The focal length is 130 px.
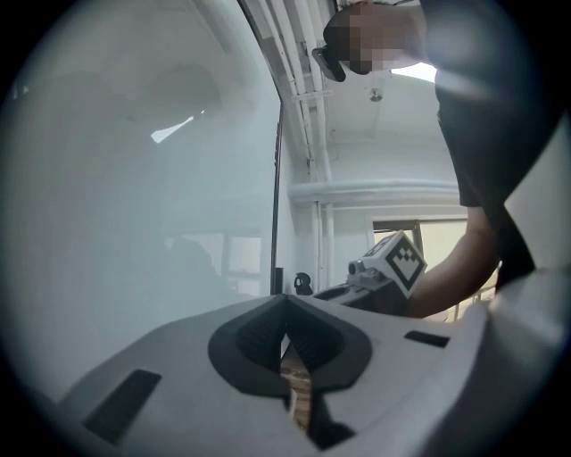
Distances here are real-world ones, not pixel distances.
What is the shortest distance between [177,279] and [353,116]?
2.882 metres

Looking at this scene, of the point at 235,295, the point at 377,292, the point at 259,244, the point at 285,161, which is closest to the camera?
the point at 377,292

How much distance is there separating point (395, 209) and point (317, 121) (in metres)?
1.817

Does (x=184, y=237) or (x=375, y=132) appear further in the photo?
(x=375, y=132)

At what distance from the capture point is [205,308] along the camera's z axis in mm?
108

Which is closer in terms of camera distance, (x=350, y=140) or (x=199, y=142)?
(x=199, y=142)

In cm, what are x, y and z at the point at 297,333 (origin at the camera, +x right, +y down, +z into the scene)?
(0.9, 8.1, 8.9)

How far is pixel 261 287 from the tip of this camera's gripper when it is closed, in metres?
0.131

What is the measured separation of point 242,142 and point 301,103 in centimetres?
171.0

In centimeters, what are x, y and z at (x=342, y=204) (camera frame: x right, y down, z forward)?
(87.2, -37.3, 197.8)

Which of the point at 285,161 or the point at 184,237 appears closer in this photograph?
the point at 184,237

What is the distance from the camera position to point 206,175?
0.118 meters

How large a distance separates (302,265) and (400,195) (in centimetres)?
168.8

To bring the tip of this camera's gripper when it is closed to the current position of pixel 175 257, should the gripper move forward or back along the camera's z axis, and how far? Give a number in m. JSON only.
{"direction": "back", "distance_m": 0.024}

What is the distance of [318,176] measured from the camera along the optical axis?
6.502 feet

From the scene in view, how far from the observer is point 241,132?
0.174 metres

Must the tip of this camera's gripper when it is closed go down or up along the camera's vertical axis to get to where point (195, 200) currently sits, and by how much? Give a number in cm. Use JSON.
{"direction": "up", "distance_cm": 7.9}

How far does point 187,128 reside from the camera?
9.0cm

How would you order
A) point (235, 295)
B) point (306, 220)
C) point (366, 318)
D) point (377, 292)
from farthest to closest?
point (306, 220) > point (235, 295) > point (377, 292) > point (366, 318)

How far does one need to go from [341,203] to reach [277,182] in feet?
6.261

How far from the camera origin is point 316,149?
1924 millimetres

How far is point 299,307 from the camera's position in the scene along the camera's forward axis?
0.090 m

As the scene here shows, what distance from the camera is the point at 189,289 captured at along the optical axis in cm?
9.4

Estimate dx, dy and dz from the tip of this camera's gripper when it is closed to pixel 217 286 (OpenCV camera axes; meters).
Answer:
(-0.080, 0.008, 0.016)

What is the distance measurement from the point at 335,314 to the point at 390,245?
0.417 ft

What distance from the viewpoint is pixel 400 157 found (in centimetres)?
182.2

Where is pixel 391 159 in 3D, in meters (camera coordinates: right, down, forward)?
(1.846, -1.222, 1.850)
